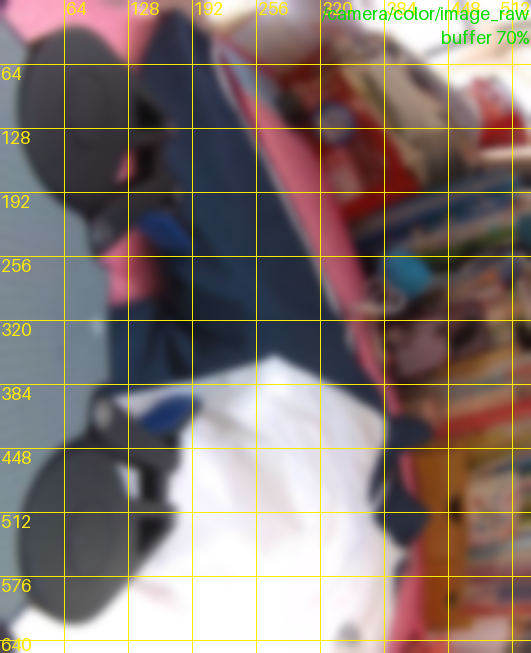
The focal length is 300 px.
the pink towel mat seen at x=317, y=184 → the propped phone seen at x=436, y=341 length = 0.291 m
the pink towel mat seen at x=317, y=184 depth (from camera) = 0.426 m
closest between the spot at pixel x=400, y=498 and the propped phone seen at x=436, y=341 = The spot at pixel x=400, y=498
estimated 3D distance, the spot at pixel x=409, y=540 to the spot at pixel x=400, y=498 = 0.060 m
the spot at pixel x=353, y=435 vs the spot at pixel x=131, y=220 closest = The spot at pixel x=131, y=220
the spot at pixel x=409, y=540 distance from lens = 0.273 m
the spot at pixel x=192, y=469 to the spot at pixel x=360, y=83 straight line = 0.474 m
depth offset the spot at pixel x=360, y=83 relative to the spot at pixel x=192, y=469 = 0.170 m
